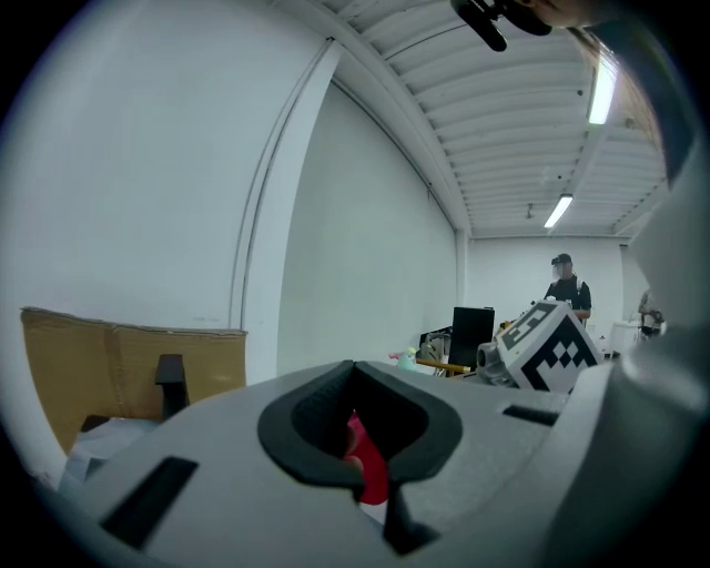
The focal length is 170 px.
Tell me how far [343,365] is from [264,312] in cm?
38.4

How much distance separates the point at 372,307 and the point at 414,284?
72.5cm

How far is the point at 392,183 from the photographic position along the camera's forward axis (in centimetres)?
132.5

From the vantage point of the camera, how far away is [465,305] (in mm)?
3352

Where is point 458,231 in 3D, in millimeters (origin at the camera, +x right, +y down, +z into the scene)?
(2475, -1192, 3514)

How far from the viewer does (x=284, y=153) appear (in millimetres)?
423

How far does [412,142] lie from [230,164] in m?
1.858

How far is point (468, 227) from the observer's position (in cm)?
366.2

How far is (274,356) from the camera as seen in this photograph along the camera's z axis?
0.422 m

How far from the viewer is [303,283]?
73.0 cm

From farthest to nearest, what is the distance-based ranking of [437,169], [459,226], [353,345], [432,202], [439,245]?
[459,226], [439,245], [432,202], [437,169], [353,345]

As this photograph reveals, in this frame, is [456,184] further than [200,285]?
Yes

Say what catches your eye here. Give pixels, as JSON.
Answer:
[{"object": "red towel", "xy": [364, 460]}]

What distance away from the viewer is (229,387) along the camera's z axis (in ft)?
1.023

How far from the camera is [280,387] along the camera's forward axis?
0.232 feet

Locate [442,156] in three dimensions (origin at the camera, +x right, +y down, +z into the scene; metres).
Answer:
(1.170, -1.668, 1.781)

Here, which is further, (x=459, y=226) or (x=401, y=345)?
(x=459, y=226)

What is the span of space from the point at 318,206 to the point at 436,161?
194.3cm
